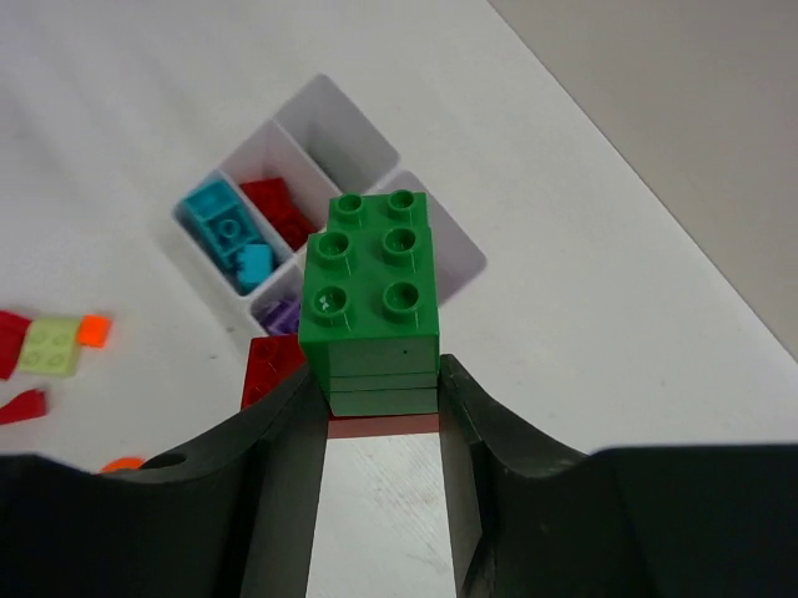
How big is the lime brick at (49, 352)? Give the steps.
Actual span ≈ 4.2 cm
Edge pixels: (47, 373), (53, 318)
Span in pixels = √((53 - 47)² + (373 - 318)²) = 55 px
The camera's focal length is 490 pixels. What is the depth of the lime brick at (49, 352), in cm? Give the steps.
Depth = focal length × actual span / span in pixels = 490 × 4.2 / 55 = 37.4 cm
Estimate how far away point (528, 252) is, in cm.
52.0
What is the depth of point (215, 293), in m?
0.427
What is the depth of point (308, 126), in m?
0.410
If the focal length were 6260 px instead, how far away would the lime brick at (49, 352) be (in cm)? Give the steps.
Depth = focal length × actual span / span in pixels = 6260 × 4.2 / 55 = 478.0 cm
